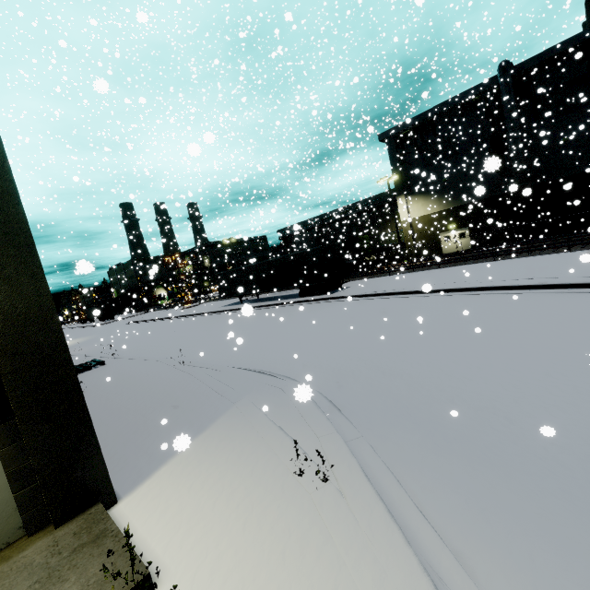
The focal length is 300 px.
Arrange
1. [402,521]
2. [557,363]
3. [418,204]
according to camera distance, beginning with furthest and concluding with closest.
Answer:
[418,204], [557,363], [402,521]

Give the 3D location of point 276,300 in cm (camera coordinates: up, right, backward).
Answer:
(-53, -166, -2589)

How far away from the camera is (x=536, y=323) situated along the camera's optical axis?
317 inches

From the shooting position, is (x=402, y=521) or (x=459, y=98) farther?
(x=459, y=98)

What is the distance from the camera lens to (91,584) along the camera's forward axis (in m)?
2.90

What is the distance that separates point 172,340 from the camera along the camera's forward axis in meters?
19.3

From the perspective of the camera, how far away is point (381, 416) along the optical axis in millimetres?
5395

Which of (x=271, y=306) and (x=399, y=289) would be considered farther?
(x=271, y=306)

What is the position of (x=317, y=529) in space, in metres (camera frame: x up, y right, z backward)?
(-2.49, 0.24, -3.14)

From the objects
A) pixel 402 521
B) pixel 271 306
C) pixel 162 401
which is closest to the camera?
pixel 402 521

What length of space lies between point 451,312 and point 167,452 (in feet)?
32.8

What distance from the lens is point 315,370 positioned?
835 cm

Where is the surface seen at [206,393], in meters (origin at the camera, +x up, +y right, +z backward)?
(-2.60, -2.35, -7.80)

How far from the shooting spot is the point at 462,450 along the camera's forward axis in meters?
4.11

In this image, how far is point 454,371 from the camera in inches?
254

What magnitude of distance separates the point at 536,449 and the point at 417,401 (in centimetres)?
194

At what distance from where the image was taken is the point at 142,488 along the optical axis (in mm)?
4488

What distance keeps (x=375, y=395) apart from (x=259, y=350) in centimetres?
647

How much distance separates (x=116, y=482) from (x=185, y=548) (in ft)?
7.50

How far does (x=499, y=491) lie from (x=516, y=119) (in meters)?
34.6

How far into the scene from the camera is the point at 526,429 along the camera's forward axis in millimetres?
4238

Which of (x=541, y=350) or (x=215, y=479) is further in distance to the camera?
(x=541, y=350)

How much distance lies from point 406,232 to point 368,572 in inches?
1498
